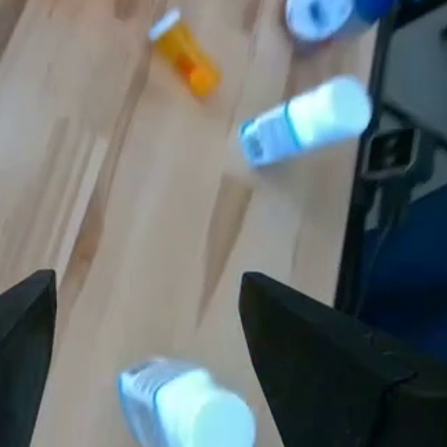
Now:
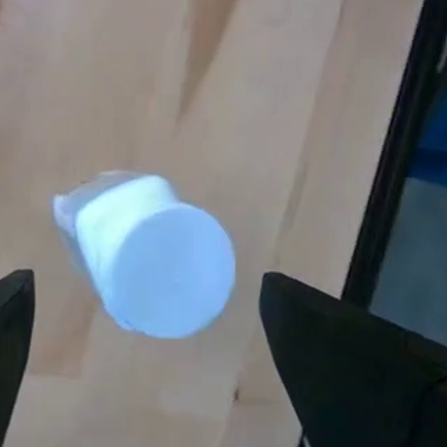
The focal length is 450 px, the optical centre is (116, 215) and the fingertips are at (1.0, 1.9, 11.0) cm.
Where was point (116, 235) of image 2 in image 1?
[187, 419]
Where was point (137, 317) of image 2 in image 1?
out of view
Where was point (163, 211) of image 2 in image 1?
[212, 399]
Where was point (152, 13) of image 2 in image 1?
[185, 252]
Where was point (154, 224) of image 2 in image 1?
[209, 413]
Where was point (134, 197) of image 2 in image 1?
[191, 387]
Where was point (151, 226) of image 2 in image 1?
[208, 414]
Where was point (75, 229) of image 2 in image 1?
[154, 408]
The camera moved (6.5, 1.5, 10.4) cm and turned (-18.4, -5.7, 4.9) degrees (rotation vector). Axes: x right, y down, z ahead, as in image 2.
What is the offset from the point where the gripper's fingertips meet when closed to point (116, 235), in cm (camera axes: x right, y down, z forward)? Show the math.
In image 1: (187, 419)
Lens distortion: small
Corrected for the turn = (187, 419) rotated by (18.4, 5.7, -4.9) degrees = (236, 257)
Parallax in x = 236 - 116 = 120 px
Pixels from centre = 236 - 116 = 120 px
Depth = (focal length * move right - pixels from centre * move ahead) / parallax = (450 * 6.5 - 120 * 10.4) / 120 = (2925 - 1248) / 120 = 1677 / 120 = 14.0 cm
Right of the camera = (x - centre x) * depth / focal length = (116 - 116) * 14.0 / 450 = 0.0 cm
Down from the camera = (y - centre y) * depth / focal length = (235 - 215) * 14.0 / 450 = 0.6 cm
Offset = (right, down, depth) - fingertips = (0.0, 0.6, 14.0) - (1.0, 1.9, 11.0) = (-1.0, -1.3, 3.0) cm
Between the fingers? no
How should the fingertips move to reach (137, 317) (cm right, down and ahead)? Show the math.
In image 1: out of view, so can't triangulate
Depth: about 14.1 cm
Right of the camera = (x - centre x) * depth / focal length = (137 - 116) * 14.1 / 450 = 0.7 cm
Down from the camera = (y - centre y) * depth / focal length = (317 - 215) * 14.1 / 450 = 3.2 cm
Offset = (right, down, depth) - fingertips = (0.7, 3.2, 14.1) - (1.0, 1.9, 11.0) = (-0.3, 1.3, 3.1) cm
Between the fingers? no
